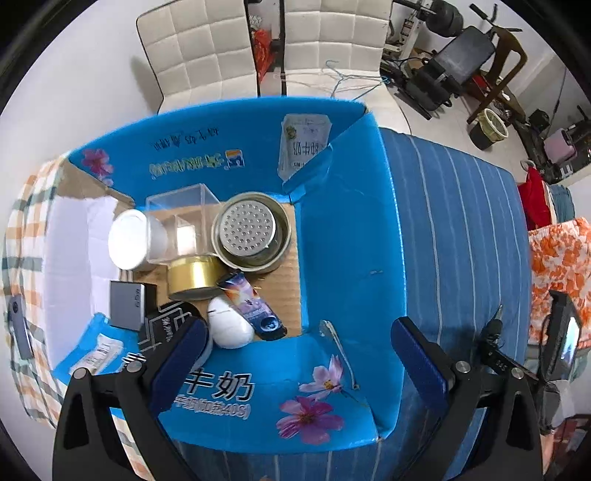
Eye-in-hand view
> Let me know the depth of pixel (x=358, y=275). Answer in centimeters.
15.7 centimetres
> Let me know the depth of pixel (x=453, y=120). Answer in centimeters.
116.4 centimetres
> Let me know the depth of pixel (x=202, y=197). Answer in centimeters.
18.9 centimetres
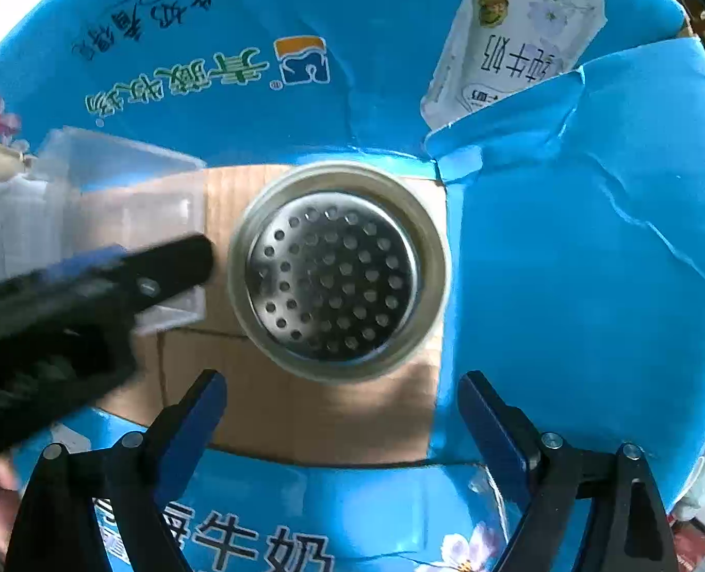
> Let me know the depth of pixel (x=134, y=87). Answer in centimeters.
7.3 centimetres
> Let me know the depth of pixel (x=102, y=414). Answer in centimeters.
15.3 centimetres
> Let me know the depth of pixel (x=371, y=312). Answer in centimeters.
13.1 centimetres
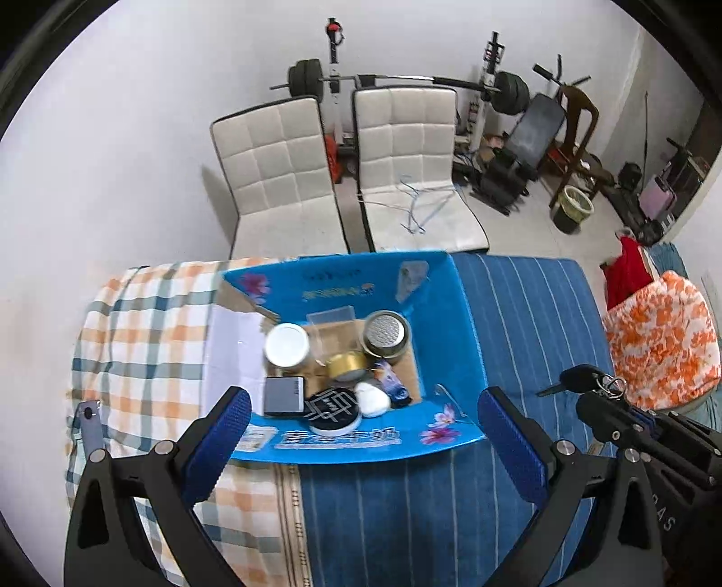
> Let me know the depth of pixel (x=511, y=207). Answer in centimeters.
156.8 centimetres
> Let me know the depth of pixel (x=550, y=155). Answer in centimeters.
144.1 centimetres
> Let me know the depth of pixel (x=330, y=225). Answer in centimeters.
93.7 centimetres
